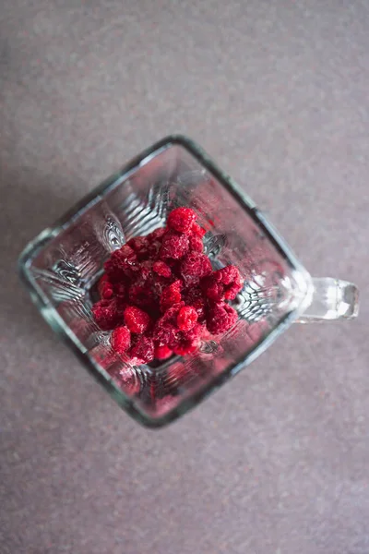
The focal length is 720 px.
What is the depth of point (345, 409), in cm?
55.5
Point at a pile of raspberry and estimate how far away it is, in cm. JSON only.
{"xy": [164, 293], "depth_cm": 41.2}
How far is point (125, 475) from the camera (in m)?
0.53
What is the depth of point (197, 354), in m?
0.44
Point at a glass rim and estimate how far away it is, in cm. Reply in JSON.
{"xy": [89, 203], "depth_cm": 39.3}
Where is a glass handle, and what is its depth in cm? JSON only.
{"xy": [331, 301], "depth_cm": 46.7}
